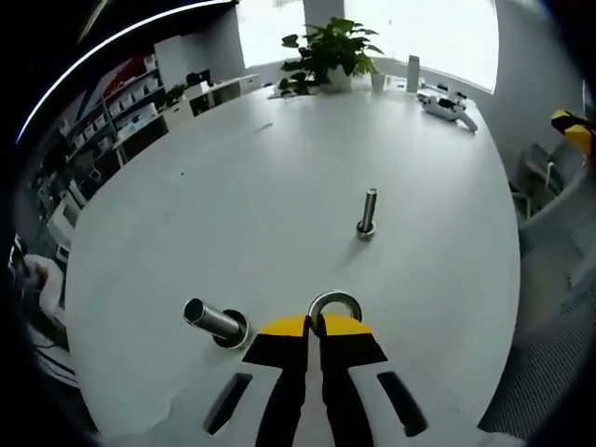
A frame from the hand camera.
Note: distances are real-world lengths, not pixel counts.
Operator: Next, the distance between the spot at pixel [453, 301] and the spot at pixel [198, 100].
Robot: 4110 millimetres.
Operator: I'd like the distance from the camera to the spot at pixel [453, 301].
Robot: 145 millimetres.
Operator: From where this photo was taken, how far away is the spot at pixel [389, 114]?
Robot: 471 millimetres.
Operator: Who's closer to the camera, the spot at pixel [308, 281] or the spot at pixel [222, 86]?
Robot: The spot at pixel [308, 281].
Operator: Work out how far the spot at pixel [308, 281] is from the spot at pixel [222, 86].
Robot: 3182 millimetres.
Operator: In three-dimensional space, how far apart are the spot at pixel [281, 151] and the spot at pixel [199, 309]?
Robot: 310 millimetres.
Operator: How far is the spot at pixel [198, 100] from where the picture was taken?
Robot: 2640 millimetres.
